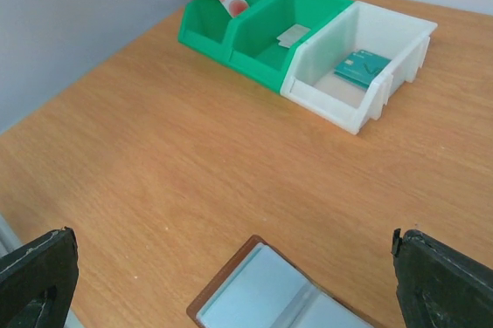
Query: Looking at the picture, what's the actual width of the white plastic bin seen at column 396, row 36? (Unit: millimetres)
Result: approx. 134 millimetres
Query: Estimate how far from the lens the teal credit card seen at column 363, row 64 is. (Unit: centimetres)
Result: approx. 51.3 centimetres
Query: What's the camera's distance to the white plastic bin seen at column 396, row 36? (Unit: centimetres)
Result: approx. 48.3 centimetres
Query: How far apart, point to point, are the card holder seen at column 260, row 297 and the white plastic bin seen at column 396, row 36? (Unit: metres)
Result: approx. 0.391 metres
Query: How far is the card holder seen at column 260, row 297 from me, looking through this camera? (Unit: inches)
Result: approx. 12.5 inches
